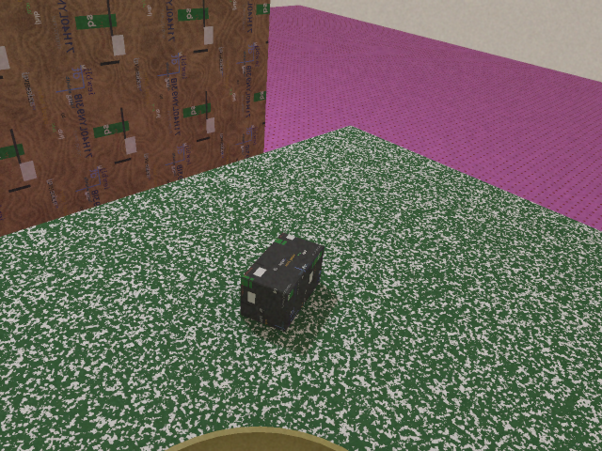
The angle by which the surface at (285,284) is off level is 0 deg.
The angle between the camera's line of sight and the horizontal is 33 deg.
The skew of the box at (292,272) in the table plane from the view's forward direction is 21 deg.
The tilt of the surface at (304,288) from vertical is 0 deg.
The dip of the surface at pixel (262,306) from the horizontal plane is 90 deg.
